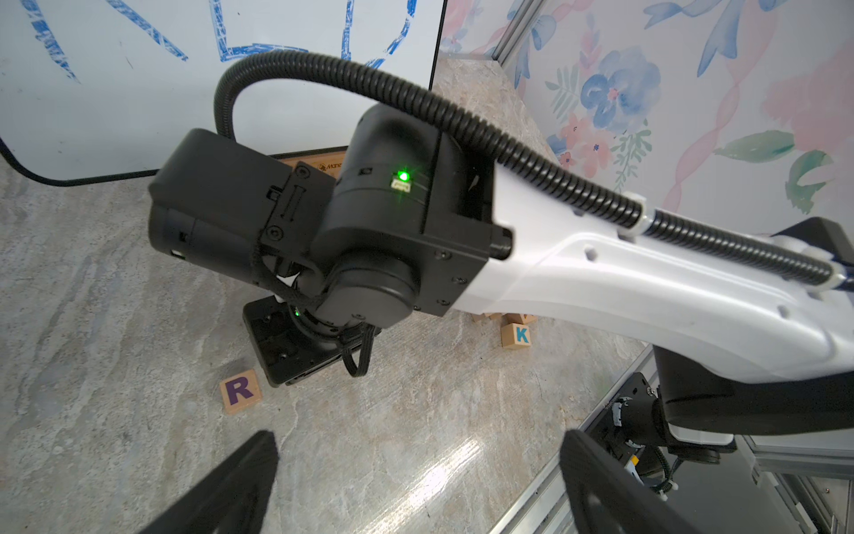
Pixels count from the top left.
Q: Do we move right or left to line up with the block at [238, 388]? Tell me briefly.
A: Should be left.
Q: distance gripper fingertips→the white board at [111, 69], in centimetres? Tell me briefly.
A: 34.7 centimetres, roughly.
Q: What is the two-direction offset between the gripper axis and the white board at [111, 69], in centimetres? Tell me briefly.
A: Move the gripper 24.5 centimetres left and 11.6 centimetres up.
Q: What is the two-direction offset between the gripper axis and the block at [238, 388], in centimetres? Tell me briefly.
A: Move 17.0 centimetres left and 12.8 centimetres down.
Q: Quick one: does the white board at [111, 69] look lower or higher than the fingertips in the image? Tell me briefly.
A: In the image, the white board at [111, 69] appears higher than the fingertips.
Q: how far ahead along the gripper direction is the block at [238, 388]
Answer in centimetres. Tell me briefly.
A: Close to 14.1 centimetres.
